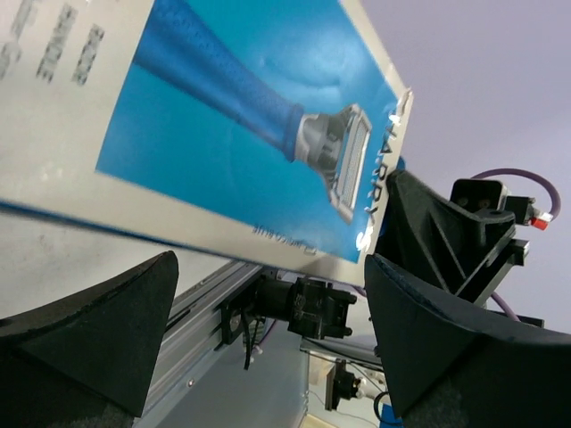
Could you figure out which of the surface at (359, 137) and the surface at (346, 397) is farther away? The surface at (346, 397), by depth.
how far is it the surface at (105, 253) to the surface at (359, 137)
(Unit: meters) That's roughly 0.232 m.
0.035 m: is the surface at (144, 121) farther than that from the camera? Reply YES or NO. YES
Along the viewing direction, how far away is the surface at (456, 369) in meters? The camera is 0.070 m from the surface at (456, 369).
So how far away from us is the surface at (105, 253) in this picture in meters? I'd say 0.287 m.
How far off is the surface at (346, 397) from the surface at (144, 121) in meters? It comes to 1.633 m.
Which is the closer of the two, the surface at (267, 256) or the surface at (61, 209)? The surface at (61, 209) is nearer.
